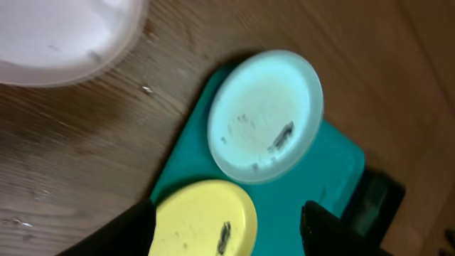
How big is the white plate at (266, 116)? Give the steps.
True size: about 19.3 cm
Opposite edges: (229, 176), (301, 57)
Size in pixels = sqrt((301 - 229)^2 + (176 - 57)^2) = 139 px
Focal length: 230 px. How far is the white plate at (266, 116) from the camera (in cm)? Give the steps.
Depth = focal length * true size / size in pixels = 230 * 19.3 / 139 = 31.9 cm
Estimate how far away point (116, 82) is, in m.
0.24
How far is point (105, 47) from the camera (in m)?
0.22
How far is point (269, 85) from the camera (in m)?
0.32
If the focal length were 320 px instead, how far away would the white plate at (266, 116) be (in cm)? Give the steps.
Depth = focal length * true size / size in pixels = 320 * 19.3 / 139 = 44.4 cm
